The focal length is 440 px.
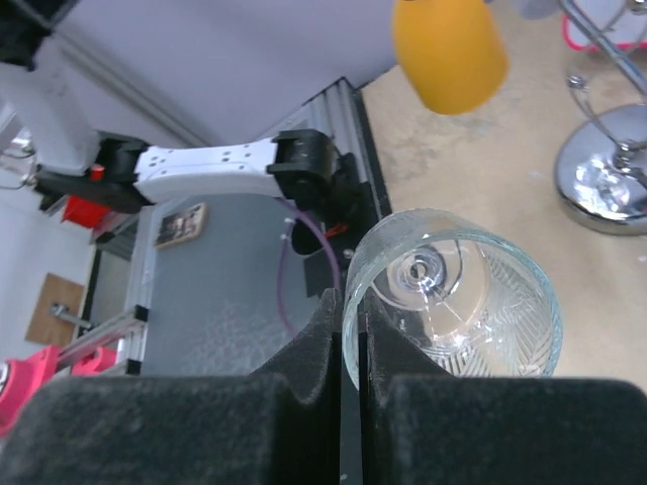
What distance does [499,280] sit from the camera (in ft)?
0.48

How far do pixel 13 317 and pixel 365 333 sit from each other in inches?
111.59

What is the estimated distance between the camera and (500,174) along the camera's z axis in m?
0.52

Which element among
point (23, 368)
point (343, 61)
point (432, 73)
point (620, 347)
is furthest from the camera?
point (23, 368)

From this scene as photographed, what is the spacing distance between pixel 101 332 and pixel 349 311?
0.89 m

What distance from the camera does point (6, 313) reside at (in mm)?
2369

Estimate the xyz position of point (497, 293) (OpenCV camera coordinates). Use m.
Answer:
(0.060, 0.018, 0.147)

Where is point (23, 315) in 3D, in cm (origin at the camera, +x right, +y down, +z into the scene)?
(-158.9, 39.1, 243.1)

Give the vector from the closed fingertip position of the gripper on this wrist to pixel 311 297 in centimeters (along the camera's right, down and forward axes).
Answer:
(-2.5, 5.9, 46.3)

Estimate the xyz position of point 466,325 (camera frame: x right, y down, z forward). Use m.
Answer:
(0.051, 0.030, 0.153)

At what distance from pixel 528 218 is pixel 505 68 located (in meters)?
0.19

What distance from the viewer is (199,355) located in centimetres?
71.2

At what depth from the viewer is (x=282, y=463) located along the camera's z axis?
0.04 m

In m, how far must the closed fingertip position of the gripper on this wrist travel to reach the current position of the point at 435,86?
0.25

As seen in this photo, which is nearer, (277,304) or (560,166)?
(560,166)

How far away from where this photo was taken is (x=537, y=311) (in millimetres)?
136

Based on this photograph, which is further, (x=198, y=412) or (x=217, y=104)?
(x=217, y=104)

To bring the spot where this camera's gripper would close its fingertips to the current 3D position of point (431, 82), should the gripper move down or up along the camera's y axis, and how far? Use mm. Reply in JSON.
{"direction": "up", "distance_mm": 143}

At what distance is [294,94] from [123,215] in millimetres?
675

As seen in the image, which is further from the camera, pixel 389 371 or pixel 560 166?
pixel 560 166

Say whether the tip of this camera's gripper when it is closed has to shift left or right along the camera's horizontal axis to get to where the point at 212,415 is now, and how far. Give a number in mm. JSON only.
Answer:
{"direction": "left", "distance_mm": 18}

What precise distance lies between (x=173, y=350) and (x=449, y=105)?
0.62 meters

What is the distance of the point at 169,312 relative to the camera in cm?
81.8

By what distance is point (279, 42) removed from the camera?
748 millimetres

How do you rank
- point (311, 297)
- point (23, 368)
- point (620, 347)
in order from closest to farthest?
point (620, 347) < point (311, 297) < point (23, 368)

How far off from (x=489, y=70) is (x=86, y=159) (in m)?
0.49

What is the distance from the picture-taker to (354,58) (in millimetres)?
774
